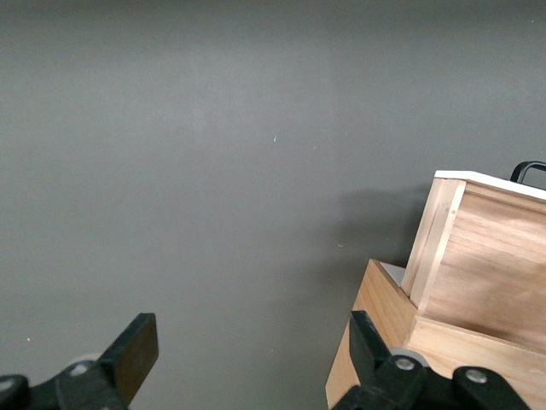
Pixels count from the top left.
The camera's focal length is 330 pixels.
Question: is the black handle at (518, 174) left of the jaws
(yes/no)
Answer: no

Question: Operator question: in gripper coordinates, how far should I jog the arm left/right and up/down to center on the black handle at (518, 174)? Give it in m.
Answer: Right: 0.288 m, up: 0.082 m.

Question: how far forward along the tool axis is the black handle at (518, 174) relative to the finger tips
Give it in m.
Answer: Roughly 0.220 m.

